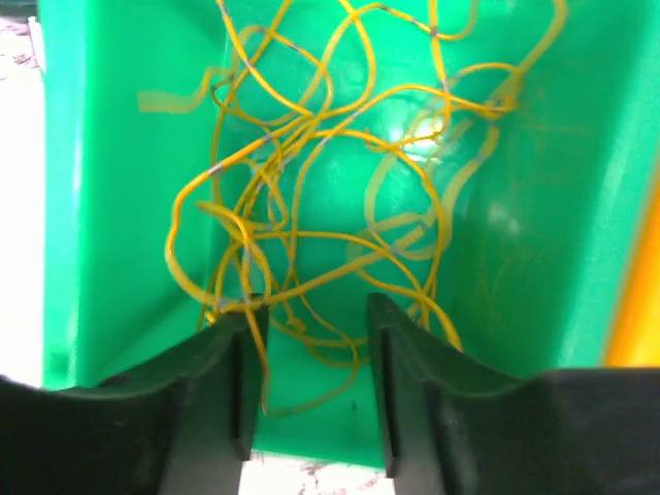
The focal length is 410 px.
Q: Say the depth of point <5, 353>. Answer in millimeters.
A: 217
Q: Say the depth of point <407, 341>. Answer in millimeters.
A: 95
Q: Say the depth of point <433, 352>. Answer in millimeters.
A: 88
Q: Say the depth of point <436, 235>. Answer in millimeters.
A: 187
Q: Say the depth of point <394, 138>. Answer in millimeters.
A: 182
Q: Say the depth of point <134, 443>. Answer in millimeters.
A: 55
